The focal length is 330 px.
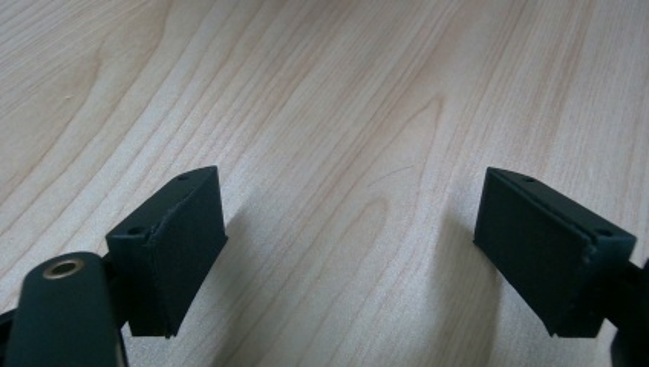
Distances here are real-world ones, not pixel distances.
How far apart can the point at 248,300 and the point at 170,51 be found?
0.107 metres

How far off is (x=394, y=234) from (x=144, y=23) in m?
0.138

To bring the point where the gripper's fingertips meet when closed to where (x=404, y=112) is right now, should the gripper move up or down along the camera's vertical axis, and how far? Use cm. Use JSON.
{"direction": "up", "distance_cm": 2.9}

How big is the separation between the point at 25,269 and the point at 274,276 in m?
0.074

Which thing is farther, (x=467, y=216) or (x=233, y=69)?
(x=233, y=69)

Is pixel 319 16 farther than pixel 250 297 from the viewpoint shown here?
Yes

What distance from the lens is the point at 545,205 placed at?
66 millimetres

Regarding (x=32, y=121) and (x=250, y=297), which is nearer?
(x=250, y=297)

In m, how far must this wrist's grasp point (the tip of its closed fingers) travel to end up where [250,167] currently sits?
0.036

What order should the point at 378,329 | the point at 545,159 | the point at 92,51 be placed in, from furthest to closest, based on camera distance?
the point at 92,51
the point at 545,159
the point at 378,329

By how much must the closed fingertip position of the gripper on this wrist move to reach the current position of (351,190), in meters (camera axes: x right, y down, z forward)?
(-0.001, 0.000, -0.002)

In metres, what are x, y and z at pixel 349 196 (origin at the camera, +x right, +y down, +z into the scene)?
(0.008, 0.004, 0.109)

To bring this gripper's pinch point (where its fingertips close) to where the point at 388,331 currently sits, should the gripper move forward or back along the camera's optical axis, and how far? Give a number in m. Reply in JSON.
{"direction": "back", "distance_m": 0.021}

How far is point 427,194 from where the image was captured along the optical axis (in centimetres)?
11.0

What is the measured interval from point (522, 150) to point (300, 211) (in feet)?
0.268

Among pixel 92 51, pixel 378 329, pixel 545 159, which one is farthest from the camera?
pixel 92 51

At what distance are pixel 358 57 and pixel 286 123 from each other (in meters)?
0.044

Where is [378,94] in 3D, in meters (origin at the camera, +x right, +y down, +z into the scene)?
(0.021, -0.035, 0.129)

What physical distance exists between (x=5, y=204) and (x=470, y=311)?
0.148 metres

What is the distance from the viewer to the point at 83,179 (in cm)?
11.1

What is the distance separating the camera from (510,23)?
147 millimetres

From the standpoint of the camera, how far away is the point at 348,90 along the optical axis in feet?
0.423

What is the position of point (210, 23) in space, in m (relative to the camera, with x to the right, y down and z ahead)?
(-0.050, -0.070, 0.145)

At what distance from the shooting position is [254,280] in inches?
3.80

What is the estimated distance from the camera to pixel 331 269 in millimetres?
98

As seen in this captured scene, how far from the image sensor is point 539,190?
7.2 centimetres

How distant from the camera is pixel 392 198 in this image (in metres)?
0.109
